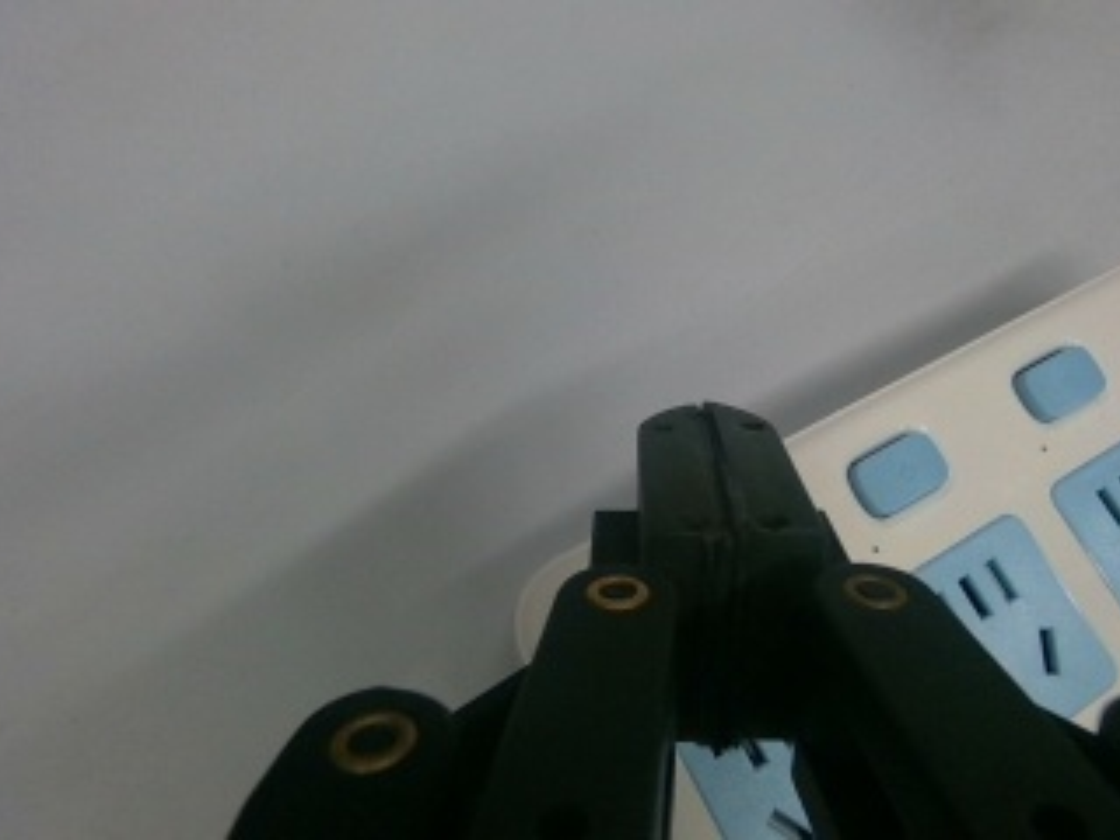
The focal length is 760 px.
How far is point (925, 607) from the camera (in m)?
0.070
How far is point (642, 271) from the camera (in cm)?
17.8
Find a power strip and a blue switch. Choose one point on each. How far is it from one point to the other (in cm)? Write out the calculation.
Power strip: pixel (1090, 474), depth ≈ 14.5 cm
Blue switch: pixel (1058, 383), depth ≈ 14.9 cm
Gap across the image ≈ 1.8 cm
Depth gap = 14.9 - 14.5 = 0.4 cm
Straight-line distance = √(gap across the image² + depth gap²) = √(1.8² + 0.4²) = 1.8 cm
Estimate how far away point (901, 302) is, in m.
0.186
